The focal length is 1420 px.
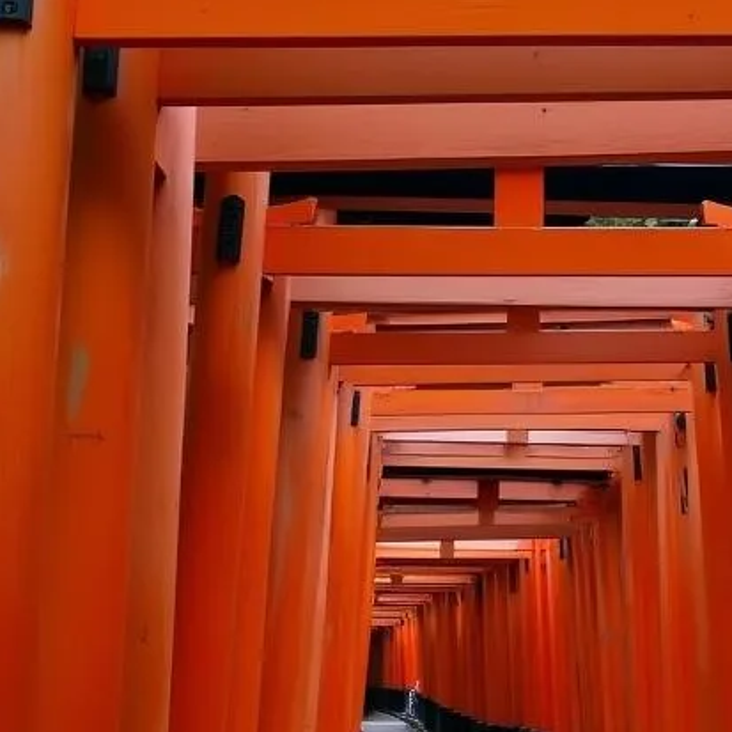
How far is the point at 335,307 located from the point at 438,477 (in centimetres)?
882

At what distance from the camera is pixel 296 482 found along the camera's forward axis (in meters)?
7.64

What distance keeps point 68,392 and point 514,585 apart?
751 inches

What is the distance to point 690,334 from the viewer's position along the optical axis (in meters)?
8.31

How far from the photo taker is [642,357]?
328 inches

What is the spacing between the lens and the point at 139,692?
4.73 metres

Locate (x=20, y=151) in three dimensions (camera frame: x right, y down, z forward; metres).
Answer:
(-0.80, -0.50, 3.48)

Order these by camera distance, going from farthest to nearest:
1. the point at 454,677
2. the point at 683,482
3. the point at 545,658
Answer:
the point at 454,677 > the point at 545,658 > the point at 683,482

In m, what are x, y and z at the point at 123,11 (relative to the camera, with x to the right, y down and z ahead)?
(-0.57, -0.85, 3.56)

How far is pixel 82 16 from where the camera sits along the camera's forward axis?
11.8ft

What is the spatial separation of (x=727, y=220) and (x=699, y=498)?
2131 mm

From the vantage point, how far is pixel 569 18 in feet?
11.0

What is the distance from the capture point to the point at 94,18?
358 cm

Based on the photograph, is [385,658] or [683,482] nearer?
[683,482]

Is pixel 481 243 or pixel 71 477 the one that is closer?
pixel 71 477

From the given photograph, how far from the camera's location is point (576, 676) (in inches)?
653

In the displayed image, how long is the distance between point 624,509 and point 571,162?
7.23 metres

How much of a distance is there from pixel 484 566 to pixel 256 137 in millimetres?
18818

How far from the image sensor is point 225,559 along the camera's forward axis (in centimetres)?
575

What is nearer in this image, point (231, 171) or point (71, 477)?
point (71, 477)

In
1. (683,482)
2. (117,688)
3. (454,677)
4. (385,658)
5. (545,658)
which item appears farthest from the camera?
(385,658)

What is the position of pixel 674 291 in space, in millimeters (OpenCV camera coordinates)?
(1562, -378, 7079)

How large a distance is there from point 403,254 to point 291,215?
2.64 ft
